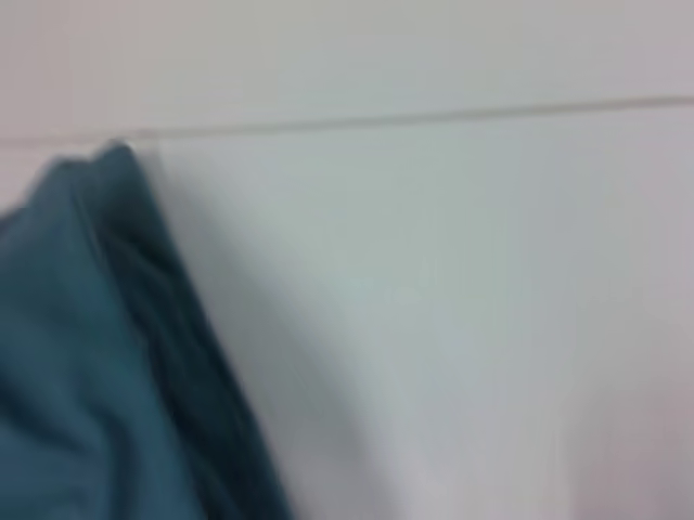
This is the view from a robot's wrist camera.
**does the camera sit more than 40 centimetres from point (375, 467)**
No

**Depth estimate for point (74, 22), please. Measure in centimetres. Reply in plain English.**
I'd say 37.8 centimetres.

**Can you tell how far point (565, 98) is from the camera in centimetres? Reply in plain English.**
Around 31.1 centimetres.

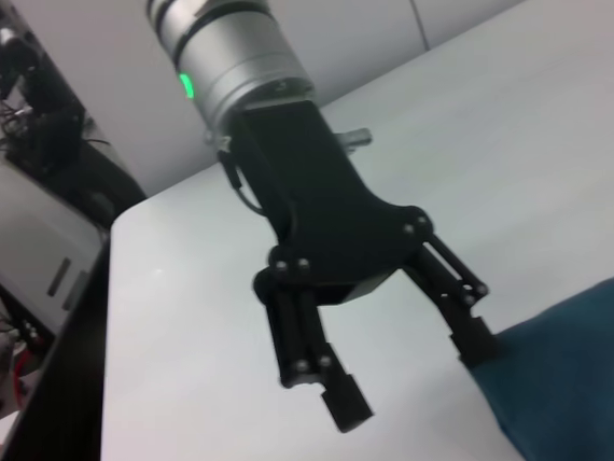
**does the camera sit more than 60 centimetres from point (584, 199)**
No

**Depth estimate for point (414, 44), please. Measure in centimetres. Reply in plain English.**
I'd say 79.9 centimetres.

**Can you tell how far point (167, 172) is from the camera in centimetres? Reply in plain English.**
Around 83.5 centimetres.

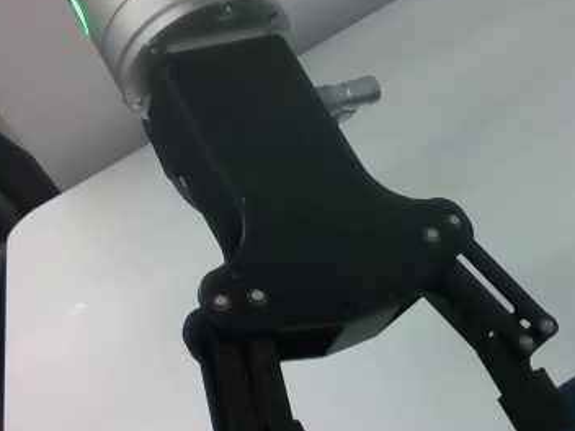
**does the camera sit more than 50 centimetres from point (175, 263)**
Yes

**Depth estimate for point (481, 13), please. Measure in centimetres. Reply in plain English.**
I'd say 69.1 centimetres.

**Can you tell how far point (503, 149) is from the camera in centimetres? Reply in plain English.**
Around 54.8 centimetres.

